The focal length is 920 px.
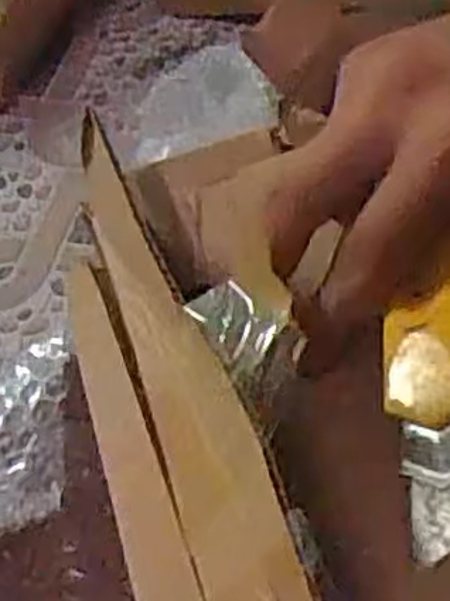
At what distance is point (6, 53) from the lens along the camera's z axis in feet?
3.015

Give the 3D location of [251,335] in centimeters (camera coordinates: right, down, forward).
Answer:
(0.6, 0.9, 23.3)

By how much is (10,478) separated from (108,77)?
2.241 ft

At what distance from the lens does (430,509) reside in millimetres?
235

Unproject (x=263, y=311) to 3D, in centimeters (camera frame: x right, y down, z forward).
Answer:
(1.0, 0.3, 23.0)

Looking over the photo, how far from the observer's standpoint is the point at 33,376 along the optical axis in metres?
0.375

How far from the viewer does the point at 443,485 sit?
23.6 centimetres

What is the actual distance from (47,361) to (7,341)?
41.9cm

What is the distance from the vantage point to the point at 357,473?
28.6 centimetres

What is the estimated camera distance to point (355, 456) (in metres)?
0.286

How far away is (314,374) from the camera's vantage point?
0.288 m

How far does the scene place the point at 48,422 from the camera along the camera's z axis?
363mm

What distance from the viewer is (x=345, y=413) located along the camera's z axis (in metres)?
0.287

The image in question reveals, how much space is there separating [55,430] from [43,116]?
616mm

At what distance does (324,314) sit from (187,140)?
0.551 metres

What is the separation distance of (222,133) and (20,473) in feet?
1.691

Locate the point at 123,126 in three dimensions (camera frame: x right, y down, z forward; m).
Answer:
(-0.103, -0.177, 0.920)
